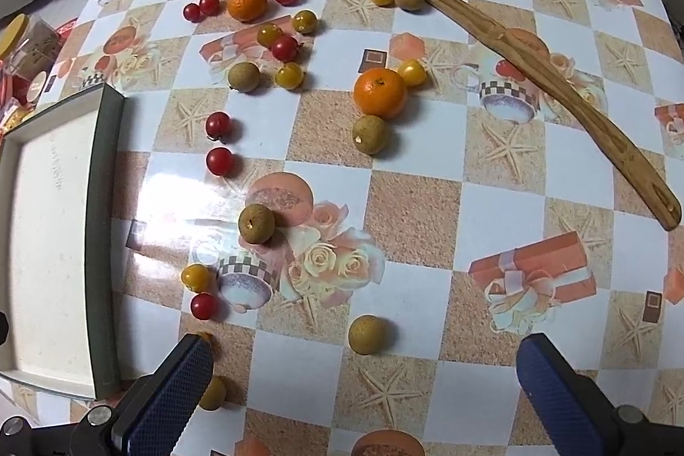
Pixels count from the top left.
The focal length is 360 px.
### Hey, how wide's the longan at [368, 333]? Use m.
Around 0.026 meters, I'd say.

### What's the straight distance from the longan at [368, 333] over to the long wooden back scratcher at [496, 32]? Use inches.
roughly 10.4 inches

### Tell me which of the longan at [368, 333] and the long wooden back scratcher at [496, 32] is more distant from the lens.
It would be the long wooden back scratcher.

